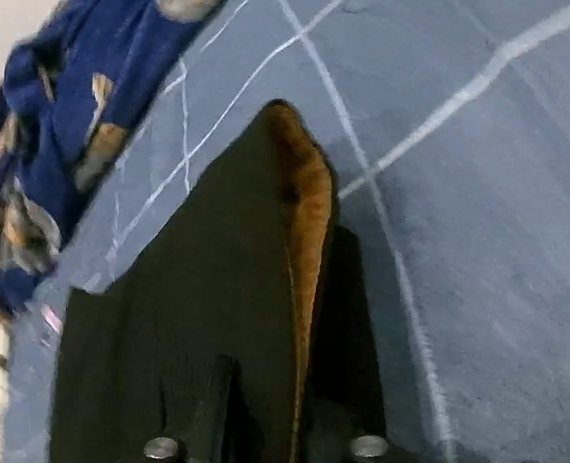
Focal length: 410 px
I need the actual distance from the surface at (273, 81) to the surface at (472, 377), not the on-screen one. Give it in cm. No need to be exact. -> ~20 cm.
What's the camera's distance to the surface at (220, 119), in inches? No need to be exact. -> ~11 in.
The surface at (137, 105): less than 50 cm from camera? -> Yes.
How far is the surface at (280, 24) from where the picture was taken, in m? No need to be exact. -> ~0.26 m.
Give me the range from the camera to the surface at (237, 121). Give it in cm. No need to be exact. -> ~25 cm.
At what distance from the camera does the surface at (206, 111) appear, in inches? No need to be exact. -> ~12 in.
